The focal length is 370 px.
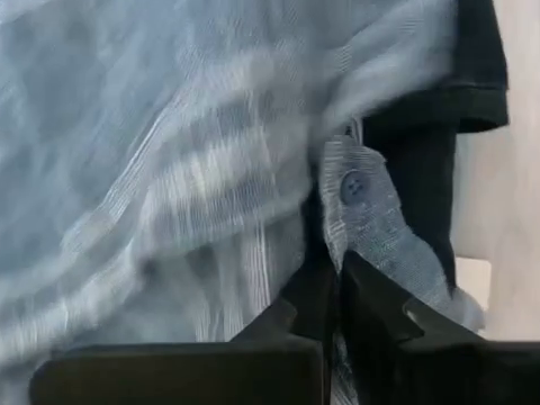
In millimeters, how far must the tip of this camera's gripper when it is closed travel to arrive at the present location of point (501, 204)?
164

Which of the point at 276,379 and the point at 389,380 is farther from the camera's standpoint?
the point at 389,380

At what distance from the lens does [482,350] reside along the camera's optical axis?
0.033m

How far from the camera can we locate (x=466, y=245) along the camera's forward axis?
0.221 metres

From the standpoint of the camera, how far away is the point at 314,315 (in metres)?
0.066

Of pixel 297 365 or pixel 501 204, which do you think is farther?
pixel 501 204

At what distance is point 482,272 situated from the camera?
8.53 inches

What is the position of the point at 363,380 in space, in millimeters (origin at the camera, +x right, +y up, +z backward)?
(20, -38, -75)

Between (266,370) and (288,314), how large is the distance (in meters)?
0.032

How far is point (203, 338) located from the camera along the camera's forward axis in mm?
112

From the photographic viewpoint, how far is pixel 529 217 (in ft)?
0.680

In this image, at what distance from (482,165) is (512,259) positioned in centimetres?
6.1

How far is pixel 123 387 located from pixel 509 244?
23.8 cm

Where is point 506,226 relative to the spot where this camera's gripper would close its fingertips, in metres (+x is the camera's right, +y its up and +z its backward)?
(0.127, 0.005, -0.104)

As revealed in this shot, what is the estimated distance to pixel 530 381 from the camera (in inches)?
1.31

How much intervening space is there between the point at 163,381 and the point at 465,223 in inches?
8.99

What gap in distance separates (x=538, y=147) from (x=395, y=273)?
0.566 ft

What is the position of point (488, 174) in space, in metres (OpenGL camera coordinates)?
(0.137, 0.017, -0.216)

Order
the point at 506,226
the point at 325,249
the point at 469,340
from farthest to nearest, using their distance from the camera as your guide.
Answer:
the point at 506,226
the point at 325,249
the point at 469,340

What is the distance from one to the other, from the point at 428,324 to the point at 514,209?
0.194 m

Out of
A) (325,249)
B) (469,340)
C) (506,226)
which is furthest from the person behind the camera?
(506,226)

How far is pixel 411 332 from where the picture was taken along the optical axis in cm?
5.8

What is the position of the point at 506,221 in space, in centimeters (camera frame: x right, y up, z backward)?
(14.6, -1.1, -21.2)

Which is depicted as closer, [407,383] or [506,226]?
[407,383]

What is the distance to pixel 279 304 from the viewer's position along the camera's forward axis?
2.80 inches

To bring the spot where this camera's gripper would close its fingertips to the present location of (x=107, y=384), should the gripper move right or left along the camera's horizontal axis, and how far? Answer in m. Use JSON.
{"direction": "left", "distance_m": 0.036}

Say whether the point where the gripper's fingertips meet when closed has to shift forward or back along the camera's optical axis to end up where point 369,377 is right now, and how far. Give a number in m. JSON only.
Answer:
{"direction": "back", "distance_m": 0.037}
